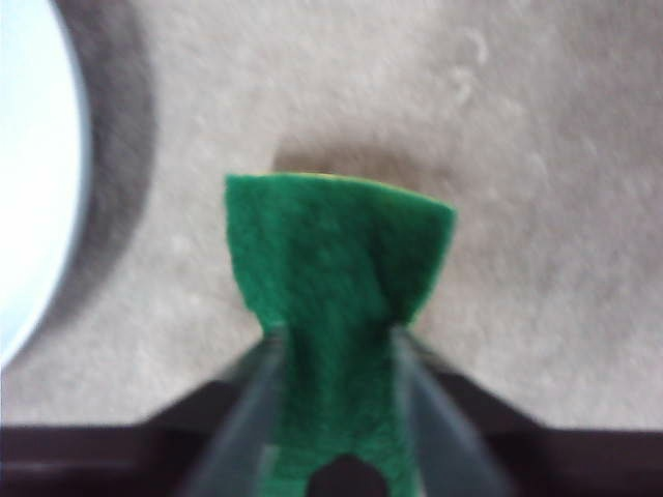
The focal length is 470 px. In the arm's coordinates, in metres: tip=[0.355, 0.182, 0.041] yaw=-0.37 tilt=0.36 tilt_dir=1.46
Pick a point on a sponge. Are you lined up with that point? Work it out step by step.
Sponge: pixel (337, 254)
Spot straight below the gripper: (339, 337)
Error right in the picture ≈ -0.001 m
Error up in the picture ≈ 0.024 m
Picture right, in the arm's axes = (cos(yaw), sin(yaw)) = (cos(-0.37), sin(-0.37)) = (0.932, -0.362)
Picture up, in the arm's axes = (-sin(yaw), cos(yaw)) = (0.362, 0.932)
Move = error right × picture right + error up × picture up = -0.001 × (0.932, -0.362) + 0.024 × (0.362, 0.932) = (0.008, 0.023) m
Target = tip + move = (0.355, 0.182) + (0.008, 0.023) = (0.363, 0.205) m
Distance to move = √(0.008² + 0.023²) = 0.024 m
Lined up (within 0.02 m)? 0.024 ≥ 0.02, so no
